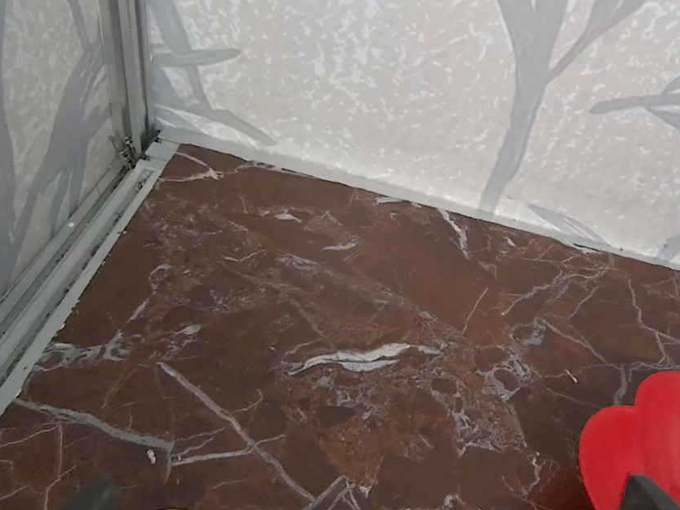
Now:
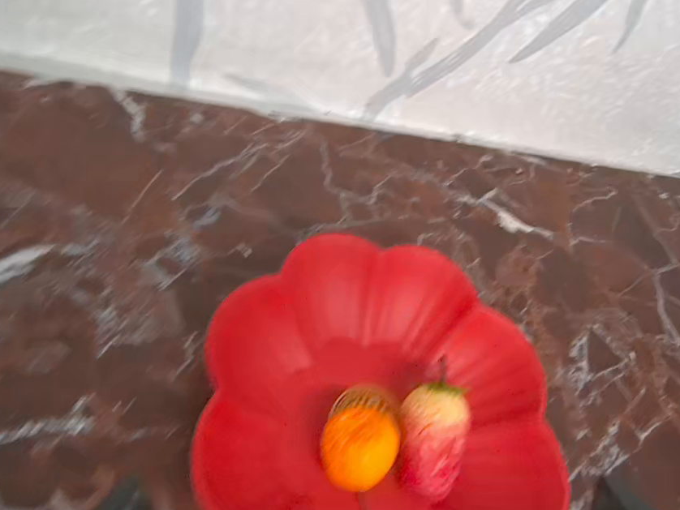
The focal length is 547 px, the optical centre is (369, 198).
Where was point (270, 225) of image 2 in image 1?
[592, 355]
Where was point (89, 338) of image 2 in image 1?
[449, 436]
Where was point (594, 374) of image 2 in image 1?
out of view
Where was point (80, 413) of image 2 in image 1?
[450, 508]
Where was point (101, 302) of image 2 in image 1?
[455, 404]
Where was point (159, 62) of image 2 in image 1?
[474, 190]
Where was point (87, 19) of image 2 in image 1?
[426, 150]
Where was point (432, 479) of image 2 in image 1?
out of view
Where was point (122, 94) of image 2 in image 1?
[447, 215]
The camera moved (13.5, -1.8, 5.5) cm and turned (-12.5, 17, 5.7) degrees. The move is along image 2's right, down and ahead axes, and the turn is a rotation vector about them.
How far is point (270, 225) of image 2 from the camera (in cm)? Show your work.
Match in image 1: (592, 355)
Lens distortion: small, but non-square pixels can throw off triangulation
Depth ≈ 47.1 cm
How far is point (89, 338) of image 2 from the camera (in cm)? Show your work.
Match in image 1: (449, 436)
Lens distortion: small, but non-square pixels can throw off triangulation
Depth ≈ 36.7 cm
